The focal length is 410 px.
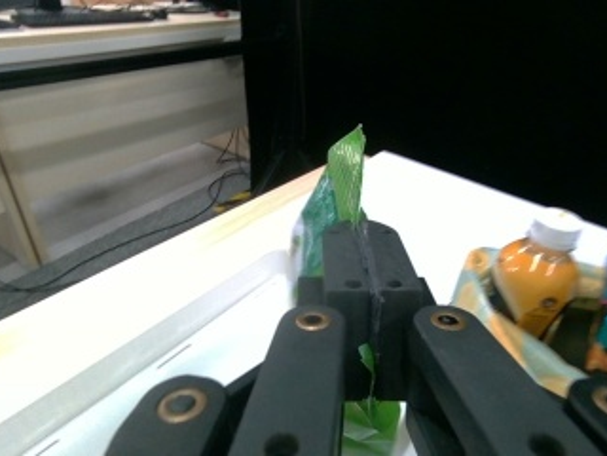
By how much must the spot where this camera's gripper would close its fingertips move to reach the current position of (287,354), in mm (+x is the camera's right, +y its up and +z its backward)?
(-16, -12, 50)

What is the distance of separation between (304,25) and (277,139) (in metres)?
0.442

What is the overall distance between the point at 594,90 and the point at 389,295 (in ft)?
4.267

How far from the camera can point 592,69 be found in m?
1.052

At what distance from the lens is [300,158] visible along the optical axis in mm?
1763

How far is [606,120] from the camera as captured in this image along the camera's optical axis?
1.069 meters

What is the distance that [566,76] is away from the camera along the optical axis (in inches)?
43.20

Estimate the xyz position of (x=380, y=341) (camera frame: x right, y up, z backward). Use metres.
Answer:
(0.015, -0.023, -0.082)

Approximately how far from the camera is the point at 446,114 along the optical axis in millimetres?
1365

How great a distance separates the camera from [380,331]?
0.267 feet

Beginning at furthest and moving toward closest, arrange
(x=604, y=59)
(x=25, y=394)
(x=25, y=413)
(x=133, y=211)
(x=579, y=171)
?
(x=133, y=211) → (x=579, y=171) → (x=604, y=59) → (x=25, y=394) → (x=25, y=413)

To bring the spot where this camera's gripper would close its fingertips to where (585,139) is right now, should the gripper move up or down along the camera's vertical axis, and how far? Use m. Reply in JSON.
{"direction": "up", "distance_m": 0.254}

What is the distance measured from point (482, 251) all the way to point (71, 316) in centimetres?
40.4

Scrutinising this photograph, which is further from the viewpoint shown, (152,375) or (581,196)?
(581,196)

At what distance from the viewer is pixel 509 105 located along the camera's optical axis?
122.0cm

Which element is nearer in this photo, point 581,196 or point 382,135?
point 581,196

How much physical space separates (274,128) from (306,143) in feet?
0.620

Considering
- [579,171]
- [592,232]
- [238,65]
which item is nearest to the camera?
[592,232]

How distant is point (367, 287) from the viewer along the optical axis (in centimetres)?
8.3

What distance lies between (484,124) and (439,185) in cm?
75.0

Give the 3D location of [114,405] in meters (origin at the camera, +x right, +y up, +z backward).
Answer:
(-0.147, -0.138, -0.324)

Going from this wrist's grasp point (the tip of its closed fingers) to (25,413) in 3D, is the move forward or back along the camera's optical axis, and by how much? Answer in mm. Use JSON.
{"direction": "forward", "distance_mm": 170}

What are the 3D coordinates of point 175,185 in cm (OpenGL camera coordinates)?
(-62.7, 20.9, -204.2)

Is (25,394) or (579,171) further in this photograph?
(579,171)

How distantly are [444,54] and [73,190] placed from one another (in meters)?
1.671

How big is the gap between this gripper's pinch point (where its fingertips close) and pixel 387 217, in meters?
0.486

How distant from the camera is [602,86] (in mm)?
1050
